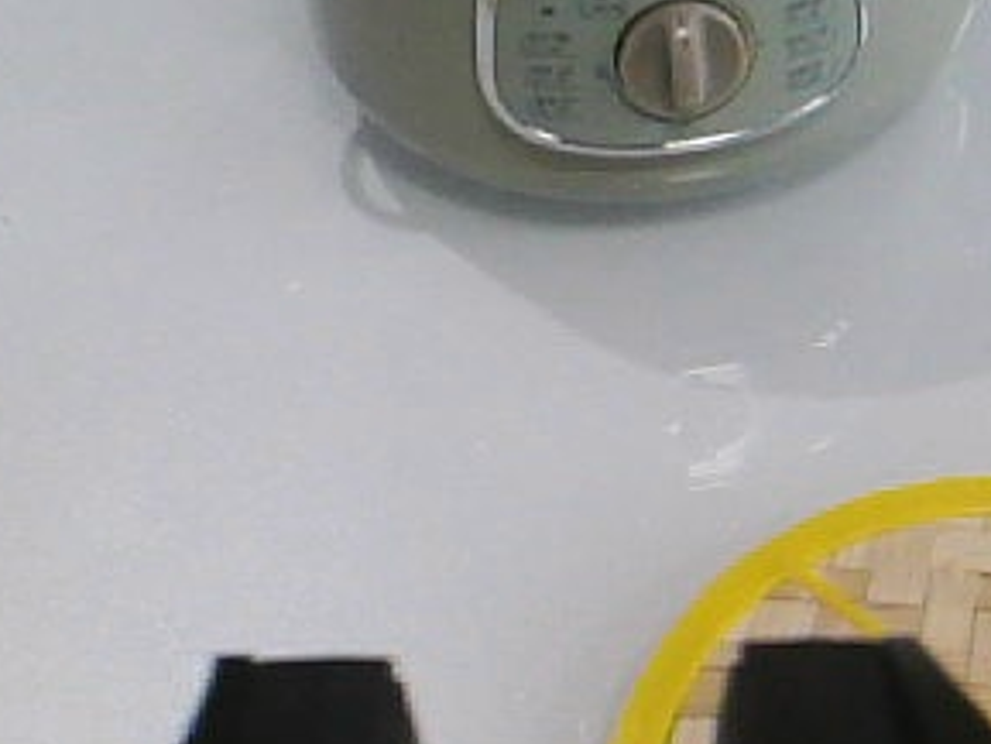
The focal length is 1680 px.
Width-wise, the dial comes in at four centimetres.
